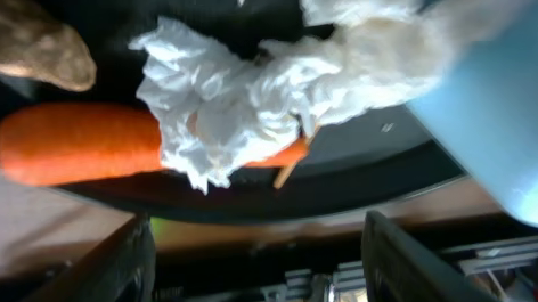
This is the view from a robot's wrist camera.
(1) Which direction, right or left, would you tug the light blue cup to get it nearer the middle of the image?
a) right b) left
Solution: b
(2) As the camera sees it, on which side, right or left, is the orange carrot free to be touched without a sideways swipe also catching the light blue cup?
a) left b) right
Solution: a
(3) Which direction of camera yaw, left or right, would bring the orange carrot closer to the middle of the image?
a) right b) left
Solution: b
